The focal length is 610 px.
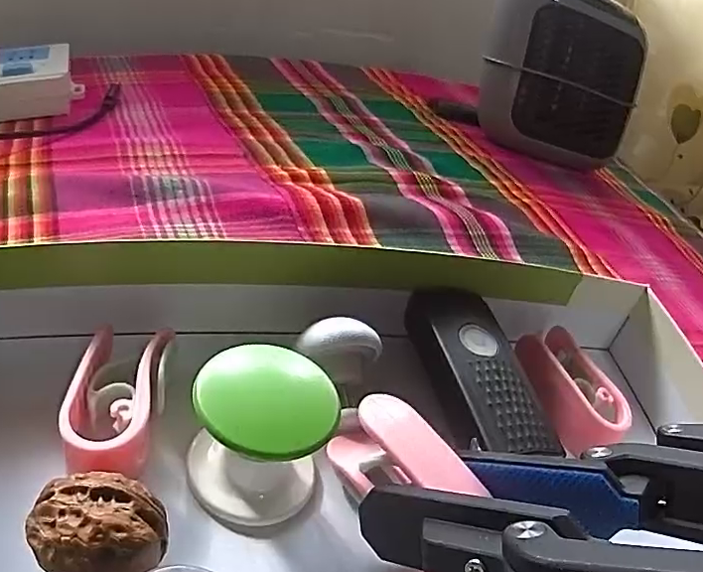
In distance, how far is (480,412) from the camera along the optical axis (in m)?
0.161

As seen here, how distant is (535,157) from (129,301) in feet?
1.110

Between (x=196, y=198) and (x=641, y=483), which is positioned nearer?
(x=641, y=483)

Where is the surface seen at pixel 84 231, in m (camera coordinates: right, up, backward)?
(-0.100, 0.024, -0.220)

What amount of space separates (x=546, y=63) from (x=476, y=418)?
0.305 m

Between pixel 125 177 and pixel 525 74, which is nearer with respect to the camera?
pixel 125 177

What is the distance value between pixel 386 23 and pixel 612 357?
0.433 meters

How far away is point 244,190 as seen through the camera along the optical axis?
26.2 cm

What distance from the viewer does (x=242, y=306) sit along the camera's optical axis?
18.4 centimetres

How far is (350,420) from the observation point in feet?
0.508

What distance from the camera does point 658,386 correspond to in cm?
21.1

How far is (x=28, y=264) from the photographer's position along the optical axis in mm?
151

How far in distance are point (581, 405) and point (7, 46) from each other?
1.601 ft

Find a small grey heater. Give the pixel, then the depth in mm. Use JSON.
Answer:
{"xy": [561, 66], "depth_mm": 381}

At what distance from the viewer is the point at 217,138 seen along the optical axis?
0.316 metres

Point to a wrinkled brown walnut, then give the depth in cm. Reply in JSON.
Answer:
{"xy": [96, 529], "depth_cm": 10.2}

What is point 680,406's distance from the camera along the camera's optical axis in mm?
201

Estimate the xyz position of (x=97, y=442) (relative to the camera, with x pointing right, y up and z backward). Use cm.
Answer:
(-5.6, -3.4, -12.5)

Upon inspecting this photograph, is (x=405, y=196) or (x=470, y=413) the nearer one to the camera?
(x=470, y=413)
